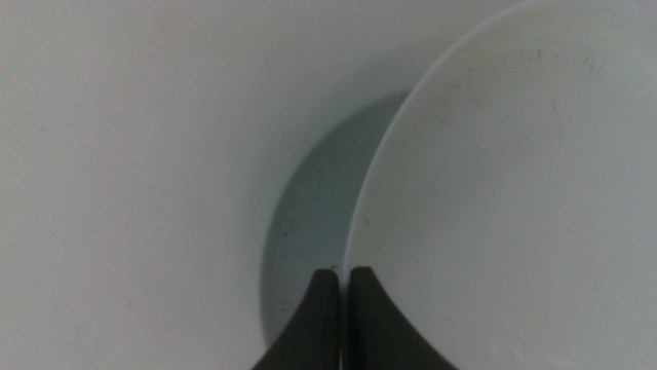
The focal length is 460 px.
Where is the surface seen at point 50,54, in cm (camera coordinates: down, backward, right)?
(-6.0, -21.2, -12.9)

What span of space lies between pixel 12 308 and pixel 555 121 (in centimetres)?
23.2

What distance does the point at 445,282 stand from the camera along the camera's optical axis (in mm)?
165

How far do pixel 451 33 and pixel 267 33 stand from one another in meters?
0.10

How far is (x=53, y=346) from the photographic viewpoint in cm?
20.1

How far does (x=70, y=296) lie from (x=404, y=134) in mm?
160

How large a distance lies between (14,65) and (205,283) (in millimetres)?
130

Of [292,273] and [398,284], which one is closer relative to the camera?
[398,284]

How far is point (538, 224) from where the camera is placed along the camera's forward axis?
0.558 feet

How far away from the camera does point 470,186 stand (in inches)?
6.52

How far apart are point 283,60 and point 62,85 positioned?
0.10 meters

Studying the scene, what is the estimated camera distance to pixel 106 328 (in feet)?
0.67

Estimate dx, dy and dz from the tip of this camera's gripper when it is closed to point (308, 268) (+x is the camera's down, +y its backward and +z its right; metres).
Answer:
(0.010, -0.102, -0.016)

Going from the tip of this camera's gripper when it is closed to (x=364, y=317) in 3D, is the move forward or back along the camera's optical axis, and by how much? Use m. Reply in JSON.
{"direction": "back", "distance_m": 0.028}

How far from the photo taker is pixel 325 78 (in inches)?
9.27

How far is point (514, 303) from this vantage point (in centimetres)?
16.9

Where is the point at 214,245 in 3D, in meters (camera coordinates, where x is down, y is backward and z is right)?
(0.027, -0.216, -0.056)

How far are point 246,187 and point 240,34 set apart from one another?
76 mm

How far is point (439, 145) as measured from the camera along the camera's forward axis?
16.2cm

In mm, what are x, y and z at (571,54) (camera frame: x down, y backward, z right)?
(-46, -162, 82)

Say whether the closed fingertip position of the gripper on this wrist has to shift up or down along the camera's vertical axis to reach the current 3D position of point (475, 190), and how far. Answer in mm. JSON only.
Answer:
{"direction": "up", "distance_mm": 27}

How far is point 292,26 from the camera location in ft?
0.77

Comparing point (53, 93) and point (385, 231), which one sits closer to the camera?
point (385, 231)

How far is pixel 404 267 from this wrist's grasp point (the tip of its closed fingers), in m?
0.05

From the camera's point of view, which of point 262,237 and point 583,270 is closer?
point 583,270
